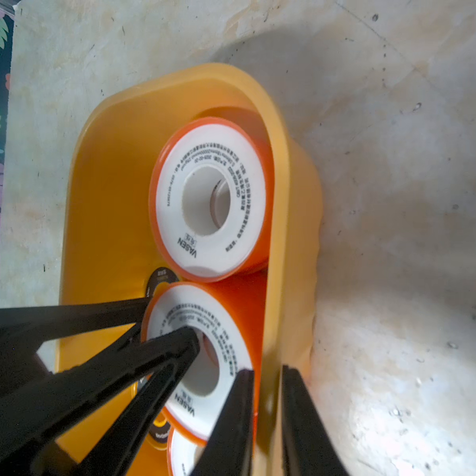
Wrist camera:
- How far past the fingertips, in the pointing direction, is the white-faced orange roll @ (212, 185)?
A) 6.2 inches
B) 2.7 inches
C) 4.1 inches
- B)
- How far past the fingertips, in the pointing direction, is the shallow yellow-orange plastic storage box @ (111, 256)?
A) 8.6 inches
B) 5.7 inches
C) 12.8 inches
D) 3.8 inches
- D)
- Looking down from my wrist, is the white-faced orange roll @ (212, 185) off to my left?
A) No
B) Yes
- B)
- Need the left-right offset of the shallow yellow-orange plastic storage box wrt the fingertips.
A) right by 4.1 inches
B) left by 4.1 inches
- B)
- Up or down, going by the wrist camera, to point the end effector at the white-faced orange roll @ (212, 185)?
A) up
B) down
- A)
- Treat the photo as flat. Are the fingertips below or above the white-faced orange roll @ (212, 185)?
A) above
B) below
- B)
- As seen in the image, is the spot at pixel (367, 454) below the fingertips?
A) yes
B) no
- A)
